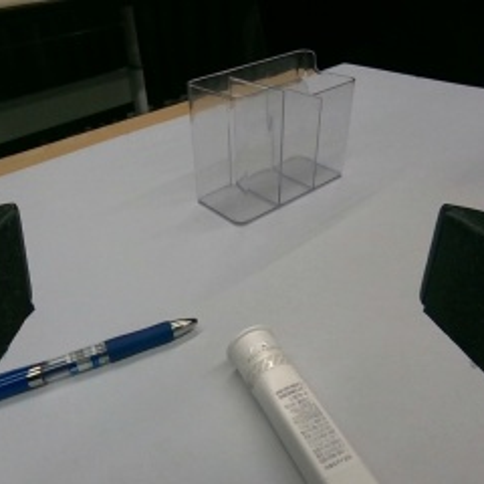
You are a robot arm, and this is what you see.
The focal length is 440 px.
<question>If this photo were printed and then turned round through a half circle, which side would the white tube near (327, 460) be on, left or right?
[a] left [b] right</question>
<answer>a</answer>
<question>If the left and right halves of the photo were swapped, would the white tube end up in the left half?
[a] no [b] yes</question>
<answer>b</answer>
